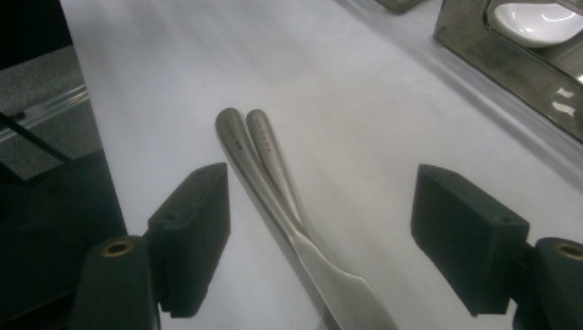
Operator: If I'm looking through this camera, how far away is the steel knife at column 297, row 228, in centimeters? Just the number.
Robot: 17.2
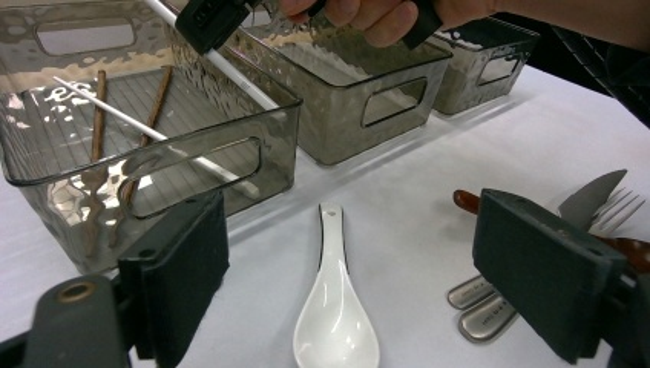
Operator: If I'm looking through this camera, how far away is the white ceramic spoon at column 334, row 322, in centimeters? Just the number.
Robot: 17.3
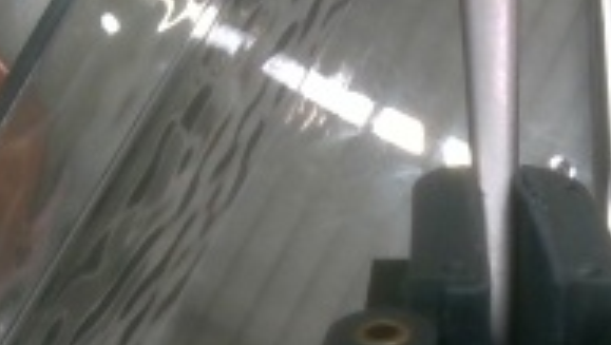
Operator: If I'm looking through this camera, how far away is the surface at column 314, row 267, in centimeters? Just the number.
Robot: 18.9
